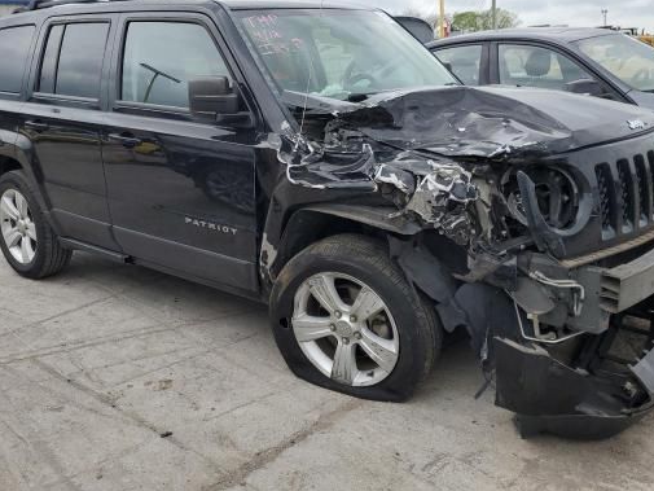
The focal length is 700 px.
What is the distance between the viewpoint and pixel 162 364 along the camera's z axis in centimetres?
402

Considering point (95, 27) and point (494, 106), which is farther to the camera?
point (95, 27)

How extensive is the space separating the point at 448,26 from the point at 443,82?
19405 mm

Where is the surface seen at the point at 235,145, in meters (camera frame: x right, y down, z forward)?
(-0.48, -0.52, 3.67)

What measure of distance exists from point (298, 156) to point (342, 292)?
2.36 ft

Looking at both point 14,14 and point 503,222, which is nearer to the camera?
point 503,222

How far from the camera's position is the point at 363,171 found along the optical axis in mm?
3161

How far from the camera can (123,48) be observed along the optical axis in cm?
431

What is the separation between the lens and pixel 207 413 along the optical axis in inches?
137

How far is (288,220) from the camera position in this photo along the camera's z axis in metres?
3.55

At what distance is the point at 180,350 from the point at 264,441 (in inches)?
46.1

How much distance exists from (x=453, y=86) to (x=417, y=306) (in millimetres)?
1560

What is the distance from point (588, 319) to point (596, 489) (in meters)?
0.67

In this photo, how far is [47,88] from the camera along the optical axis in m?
4.94

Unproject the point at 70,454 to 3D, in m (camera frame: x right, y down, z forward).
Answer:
(-1.14, 0.93, 3.17)

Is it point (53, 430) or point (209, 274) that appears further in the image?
point (209, 274)

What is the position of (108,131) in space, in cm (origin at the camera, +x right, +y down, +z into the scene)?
(-135, -71, 434)

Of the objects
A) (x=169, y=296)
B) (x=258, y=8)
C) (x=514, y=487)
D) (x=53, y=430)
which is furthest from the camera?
(x=169, y=296)

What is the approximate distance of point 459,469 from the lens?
296 cm

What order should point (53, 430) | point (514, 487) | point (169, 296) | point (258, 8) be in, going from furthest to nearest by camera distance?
point (169, 296), point (258, 8), point (53, 430), point (514, 487)

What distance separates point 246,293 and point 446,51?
3665mm

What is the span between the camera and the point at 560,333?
3.00 metres

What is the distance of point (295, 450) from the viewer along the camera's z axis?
3147 mm
